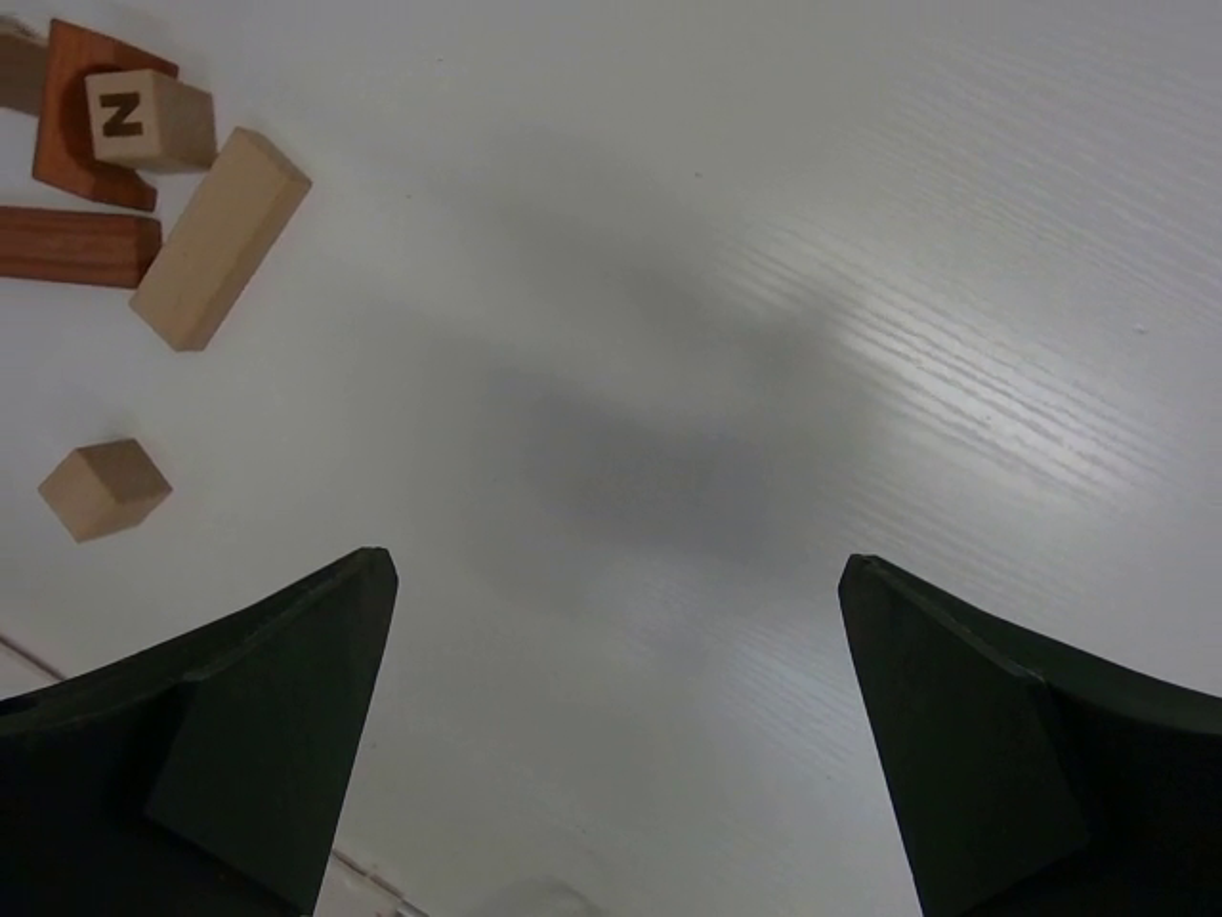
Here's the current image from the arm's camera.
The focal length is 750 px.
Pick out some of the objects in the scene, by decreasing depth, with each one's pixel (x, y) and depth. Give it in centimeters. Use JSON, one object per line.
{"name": "reddish brown wooden block", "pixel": [35, 243], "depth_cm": 31.0}
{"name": "wooden cube", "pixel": [102, 490], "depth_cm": 30.5}
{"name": "light wooden rectangular block", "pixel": [241, 207], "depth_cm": 28.5}
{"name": "reddish brown wooden block", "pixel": [63, 155], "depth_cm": 28.3}
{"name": "wooden cube", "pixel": [146, 119], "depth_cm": 27.2}

